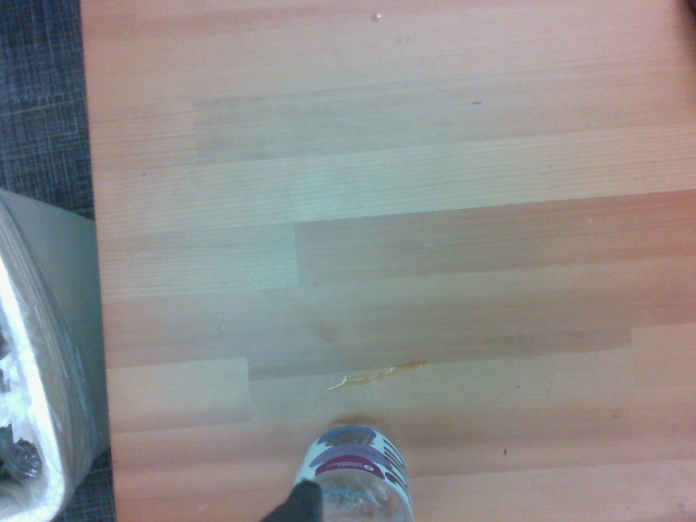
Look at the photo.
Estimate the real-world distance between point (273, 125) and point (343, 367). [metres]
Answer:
Around 0.165 m.
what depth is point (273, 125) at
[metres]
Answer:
Around 0.432 m.
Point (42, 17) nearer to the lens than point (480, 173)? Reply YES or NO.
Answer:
NO.
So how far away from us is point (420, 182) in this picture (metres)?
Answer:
Around 0.432 m.
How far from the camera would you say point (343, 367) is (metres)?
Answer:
Around 0.429 m.
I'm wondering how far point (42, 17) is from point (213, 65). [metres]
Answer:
Around 0.660 m.
